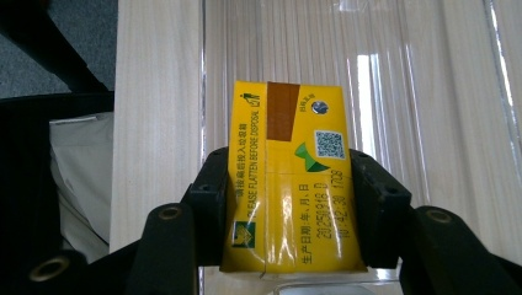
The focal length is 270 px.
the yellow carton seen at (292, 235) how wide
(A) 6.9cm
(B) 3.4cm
B

